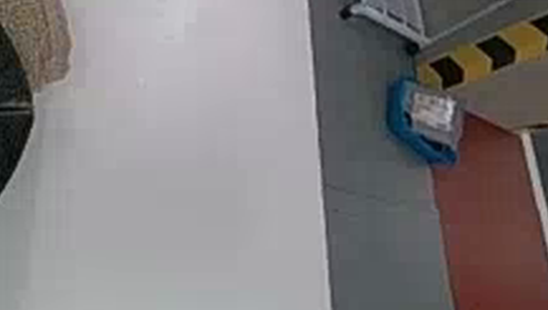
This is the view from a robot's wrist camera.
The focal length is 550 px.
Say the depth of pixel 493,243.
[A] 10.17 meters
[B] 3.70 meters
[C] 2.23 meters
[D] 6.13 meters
[C] 2.23 meters
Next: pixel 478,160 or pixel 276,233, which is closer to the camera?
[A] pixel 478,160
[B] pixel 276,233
[B] pixel 276,233
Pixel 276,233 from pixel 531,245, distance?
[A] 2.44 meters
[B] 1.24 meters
[A] 2.44 meters
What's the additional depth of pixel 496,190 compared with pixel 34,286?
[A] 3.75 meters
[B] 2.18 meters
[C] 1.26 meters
[B] 2.18 meters
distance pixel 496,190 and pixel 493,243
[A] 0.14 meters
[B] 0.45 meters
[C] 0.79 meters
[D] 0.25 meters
[D] 0.25 meters
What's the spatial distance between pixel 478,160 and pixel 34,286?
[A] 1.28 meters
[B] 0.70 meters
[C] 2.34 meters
[C] 2.34 meters
